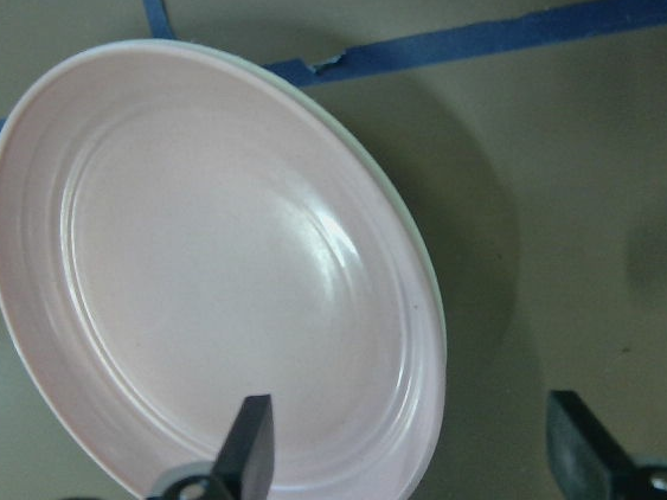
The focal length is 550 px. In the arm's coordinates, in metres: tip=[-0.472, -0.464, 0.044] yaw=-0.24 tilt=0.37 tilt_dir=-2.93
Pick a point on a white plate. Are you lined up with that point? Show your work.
White plate: at (201, 248)
Going straight down, the gripper lands at: (430, 363)
Gap right in the picture ≈ -0.099 m
Gap up in the picture ≈ 0.028 m
Picture right, in the arm's axes = (cos(yaw), sin(yaw)) = (cos(-0.24), sin(-0.24)) = (0.971, -0.238)
Picture up, in the arm's axes = (-sin(yaw), cos(yaw)) = (0.238, 0.971)
Move = gap right * picture right + gap up * picture up = -0.099 * (0.971, -0.238) + 0.028 * (0.238, 0.971) = (-0.089, 0.051) m
Target = tip + move = (-0.472, -0.464) + (-0.089, 0.051) = (-0.561, -0.413) m
Distance to move = sqrt((-0.089)^2 + 0.051^2) = 0.103 m
Lined up (within 0.02 m)? 0.103 >= 0.02, so no
